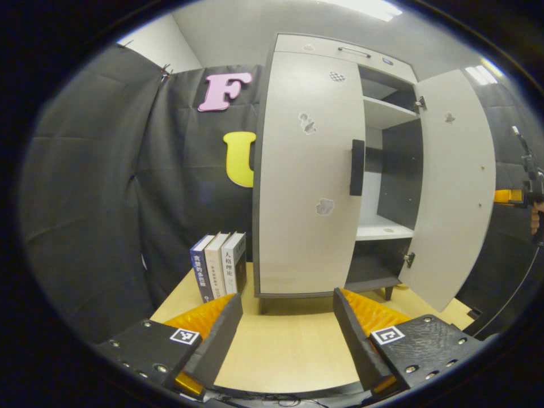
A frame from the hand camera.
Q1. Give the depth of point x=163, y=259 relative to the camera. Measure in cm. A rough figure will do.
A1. 86

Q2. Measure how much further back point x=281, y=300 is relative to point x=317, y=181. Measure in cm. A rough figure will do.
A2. 16

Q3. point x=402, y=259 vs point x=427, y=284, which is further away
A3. point x=402, y=259

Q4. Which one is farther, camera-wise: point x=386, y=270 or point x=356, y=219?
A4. point x=386, y=270

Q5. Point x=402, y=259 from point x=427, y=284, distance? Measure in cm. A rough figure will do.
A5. 16

